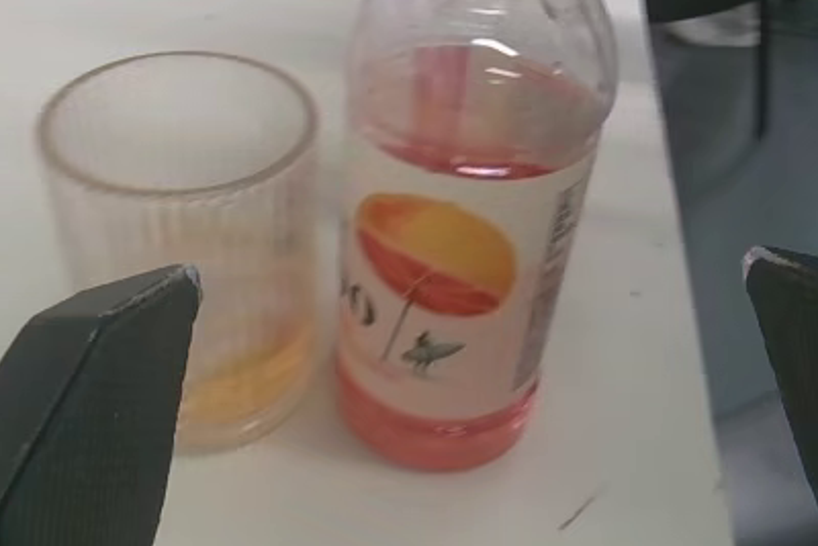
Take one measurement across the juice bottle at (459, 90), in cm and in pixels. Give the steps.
Real size ≈ 6.1 cm
Opposite edges: (349, 83), (612, 101)
Apparent size = sqrt((612 - 349)^2 + (101 - 83)^2) = 264 px
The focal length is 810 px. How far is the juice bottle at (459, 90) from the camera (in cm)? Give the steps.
Distance from the camera = focal length * real size / apparent size = 810 * 6.1 / 264 = 18.7 cm
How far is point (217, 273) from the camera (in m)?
0.200
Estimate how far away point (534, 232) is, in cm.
19.0
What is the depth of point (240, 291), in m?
0.206
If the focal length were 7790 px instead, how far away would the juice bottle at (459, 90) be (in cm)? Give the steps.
Distance from the camera = focal length * real size / apparent size = 7790 * 6.1 / 264 = 180.0 cm
